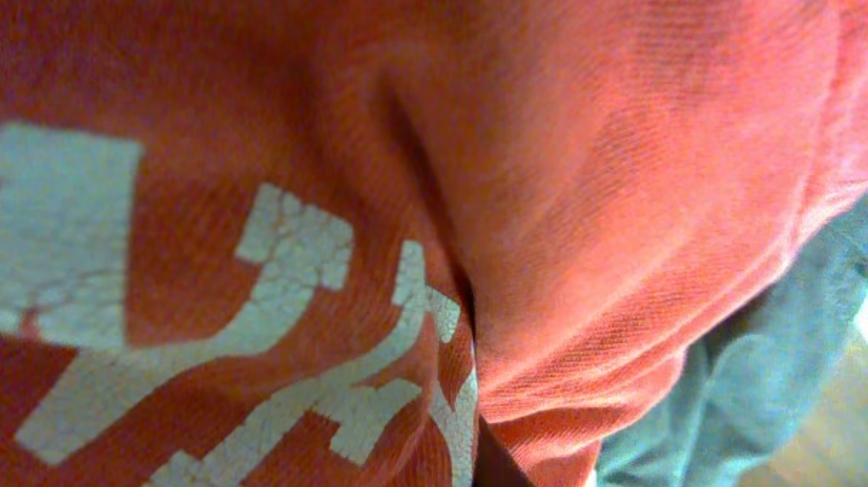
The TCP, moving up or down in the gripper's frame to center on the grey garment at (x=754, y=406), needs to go 6.5 cm down.
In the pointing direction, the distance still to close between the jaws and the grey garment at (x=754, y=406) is 6.7 cm.
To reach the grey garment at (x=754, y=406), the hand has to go right.
